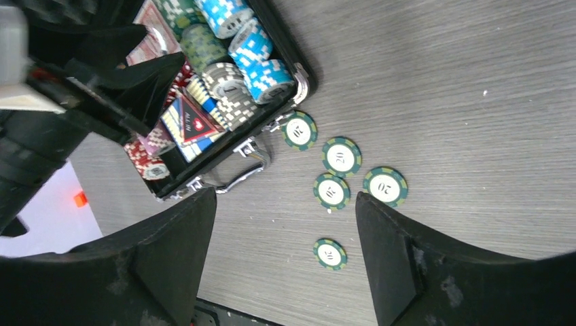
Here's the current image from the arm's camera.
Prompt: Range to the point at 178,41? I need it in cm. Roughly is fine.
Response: 28

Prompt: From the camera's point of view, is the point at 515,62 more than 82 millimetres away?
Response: Yep.

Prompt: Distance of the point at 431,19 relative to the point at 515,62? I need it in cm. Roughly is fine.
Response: 6

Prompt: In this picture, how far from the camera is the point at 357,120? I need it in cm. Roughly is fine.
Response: 26

